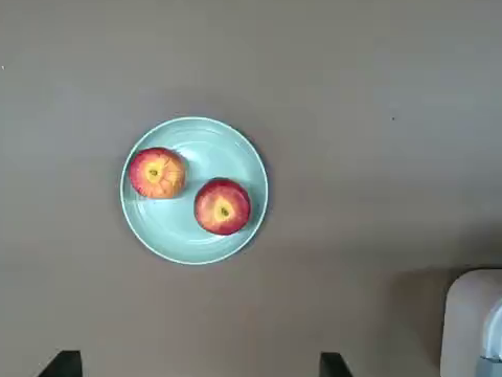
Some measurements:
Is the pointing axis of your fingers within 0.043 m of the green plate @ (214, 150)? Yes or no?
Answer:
no
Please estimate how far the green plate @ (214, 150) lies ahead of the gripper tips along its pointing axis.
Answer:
41.8 cm ahead.
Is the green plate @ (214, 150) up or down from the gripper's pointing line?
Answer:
The gripper should go up.
